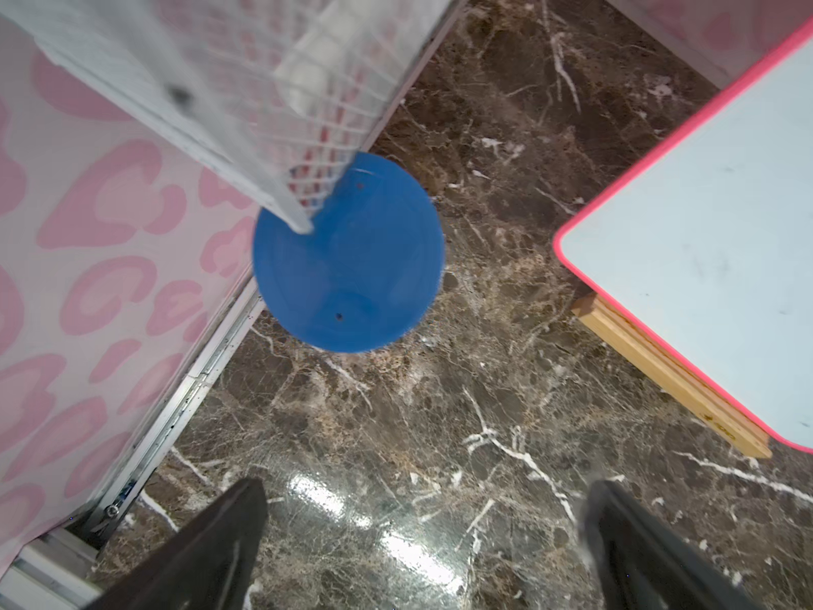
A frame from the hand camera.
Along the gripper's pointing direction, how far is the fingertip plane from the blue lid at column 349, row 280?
4.7 centimeters
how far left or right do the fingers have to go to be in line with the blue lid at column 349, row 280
left by 2.6 centimeters
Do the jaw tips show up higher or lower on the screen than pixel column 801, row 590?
higher
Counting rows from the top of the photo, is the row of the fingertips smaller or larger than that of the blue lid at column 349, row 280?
larger
